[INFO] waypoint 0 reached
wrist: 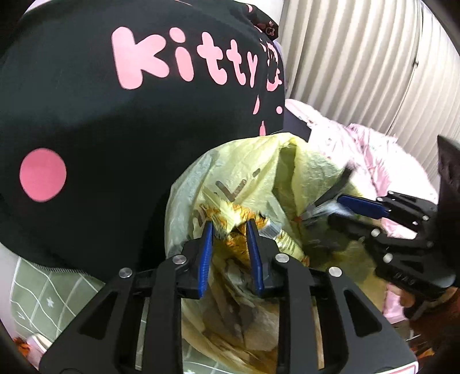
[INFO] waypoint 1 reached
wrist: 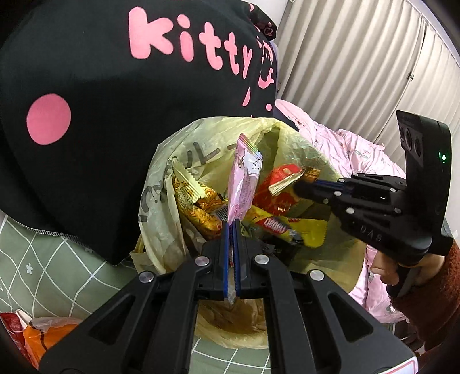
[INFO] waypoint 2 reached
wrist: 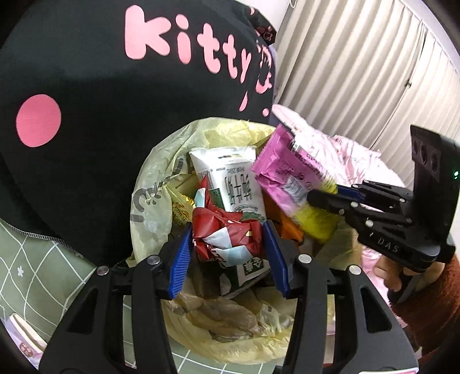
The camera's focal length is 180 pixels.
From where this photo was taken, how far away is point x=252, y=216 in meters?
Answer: 0.166 m
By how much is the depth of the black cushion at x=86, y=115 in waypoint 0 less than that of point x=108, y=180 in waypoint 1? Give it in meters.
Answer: 0.049 m
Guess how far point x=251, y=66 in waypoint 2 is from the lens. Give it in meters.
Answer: 0.320 m
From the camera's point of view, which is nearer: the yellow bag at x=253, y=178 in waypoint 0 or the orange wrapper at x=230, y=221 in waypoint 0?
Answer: the orange wrapper
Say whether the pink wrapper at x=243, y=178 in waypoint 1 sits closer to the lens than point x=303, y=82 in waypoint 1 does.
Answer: yes
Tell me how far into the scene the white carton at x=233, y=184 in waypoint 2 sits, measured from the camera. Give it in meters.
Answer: 0.170 m
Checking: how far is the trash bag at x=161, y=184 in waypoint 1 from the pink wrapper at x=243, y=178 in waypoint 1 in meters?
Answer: 0.067 m
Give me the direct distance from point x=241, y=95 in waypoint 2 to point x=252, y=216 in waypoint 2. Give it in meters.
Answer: 0.287 m
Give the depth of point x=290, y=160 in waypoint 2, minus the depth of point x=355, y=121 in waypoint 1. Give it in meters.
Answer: -1.364 m
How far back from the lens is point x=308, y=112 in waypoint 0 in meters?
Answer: 1.072 m
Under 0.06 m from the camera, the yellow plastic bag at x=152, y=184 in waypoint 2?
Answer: no
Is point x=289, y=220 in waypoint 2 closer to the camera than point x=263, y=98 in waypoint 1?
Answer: yes
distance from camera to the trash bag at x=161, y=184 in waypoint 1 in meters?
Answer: 0.137 m
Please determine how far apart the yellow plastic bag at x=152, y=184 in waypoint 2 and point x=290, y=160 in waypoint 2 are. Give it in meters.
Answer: 0.125 m
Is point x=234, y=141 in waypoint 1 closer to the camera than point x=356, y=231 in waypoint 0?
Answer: no
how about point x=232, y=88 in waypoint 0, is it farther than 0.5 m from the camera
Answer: no
